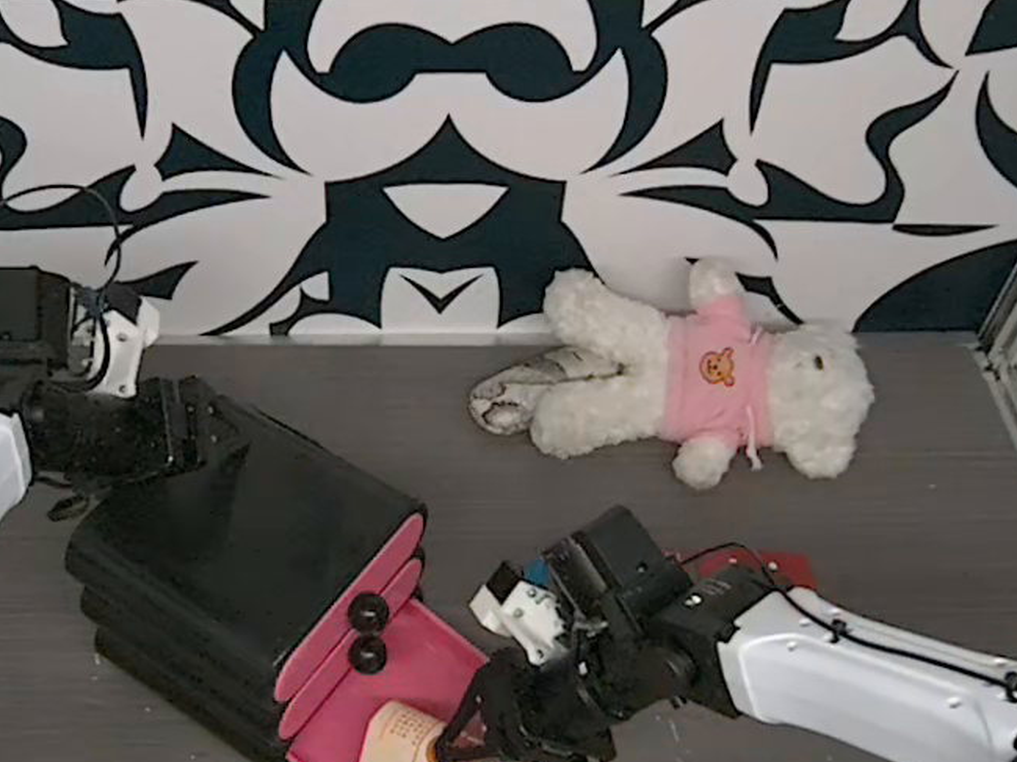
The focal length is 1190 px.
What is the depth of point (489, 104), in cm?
106.2
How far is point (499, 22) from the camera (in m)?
1.00
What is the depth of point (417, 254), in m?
1.18
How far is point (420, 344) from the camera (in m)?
1.24
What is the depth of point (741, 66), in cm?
104.5
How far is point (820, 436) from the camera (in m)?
1.09
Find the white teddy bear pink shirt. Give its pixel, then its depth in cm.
(709, 381), 108.8 cm
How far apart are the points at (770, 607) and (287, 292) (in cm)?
70.4
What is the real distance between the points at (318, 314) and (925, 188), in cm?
60.7
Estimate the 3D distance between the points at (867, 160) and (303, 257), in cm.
54.9
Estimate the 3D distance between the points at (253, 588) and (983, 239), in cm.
82.6
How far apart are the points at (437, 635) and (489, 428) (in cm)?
24.3
